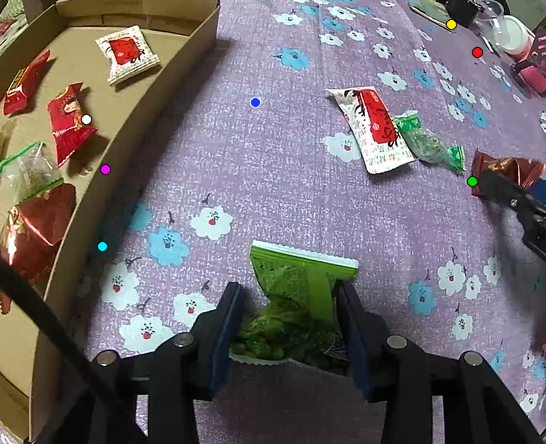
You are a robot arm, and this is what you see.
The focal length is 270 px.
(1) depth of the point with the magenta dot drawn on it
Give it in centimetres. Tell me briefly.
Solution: Approximately 10.5 centimeters.
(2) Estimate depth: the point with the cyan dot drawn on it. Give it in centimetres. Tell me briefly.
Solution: The depth is 12.0 centimeters.
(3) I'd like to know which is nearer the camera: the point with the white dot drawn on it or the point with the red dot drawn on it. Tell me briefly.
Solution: The point with the white dot drawn on it.
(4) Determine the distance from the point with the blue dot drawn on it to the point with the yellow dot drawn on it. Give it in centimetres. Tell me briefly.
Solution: 36.7 centimeters or so.
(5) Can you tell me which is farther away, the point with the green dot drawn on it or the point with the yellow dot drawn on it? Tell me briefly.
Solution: The point with the yellow dot drawn on it is the more distant one.
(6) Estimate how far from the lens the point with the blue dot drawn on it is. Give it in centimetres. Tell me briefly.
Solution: Looks like 15.8 centimeters.
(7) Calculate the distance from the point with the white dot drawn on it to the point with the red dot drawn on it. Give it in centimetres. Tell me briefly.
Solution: 46.9 centimeters or so.
